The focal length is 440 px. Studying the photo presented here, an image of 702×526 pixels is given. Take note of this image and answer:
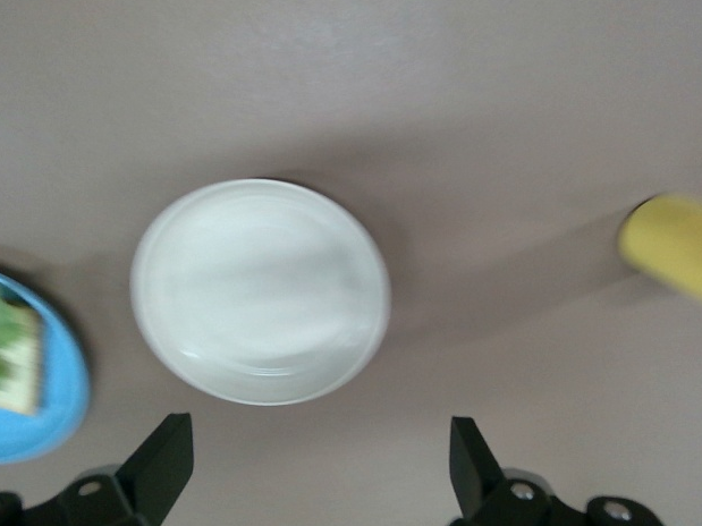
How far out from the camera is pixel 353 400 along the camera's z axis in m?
0.42

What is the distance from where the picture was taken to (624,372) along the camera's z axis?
418 mm

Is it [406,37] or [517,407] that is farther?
[517,407]

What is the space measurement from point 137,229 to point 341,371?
20.6cm

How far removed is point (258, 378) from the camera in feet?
1.29

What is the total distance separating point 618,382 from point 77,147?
517mm

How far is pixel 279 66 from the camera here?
1.028 feet

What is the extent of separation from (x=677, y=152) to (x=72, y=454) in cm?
60.5

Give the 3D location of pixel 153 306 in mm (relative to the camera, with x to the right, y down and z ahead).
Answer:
(-162, 36, 359)

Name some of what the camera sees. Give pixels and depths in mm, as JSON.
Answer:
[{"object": "yellow squeeze bottle", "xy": [669, 247], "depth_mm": 312}]

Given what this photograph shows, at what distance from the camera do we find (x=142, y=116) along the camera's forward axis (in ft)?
1.05

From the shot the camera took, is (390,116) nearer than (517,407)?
Yes

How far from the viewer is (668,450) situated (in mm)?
456

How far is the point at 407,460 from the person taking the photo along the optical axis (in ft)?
1.46

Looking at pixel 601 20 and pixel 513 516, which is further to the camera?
pixel 601 20

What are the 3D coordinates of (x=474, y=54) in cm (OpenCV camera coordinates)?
(8.9, -15.0, 31.6)

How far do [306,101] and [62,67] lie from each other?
0.17 meters

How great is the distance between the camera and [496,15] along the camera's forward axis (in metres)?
0.31
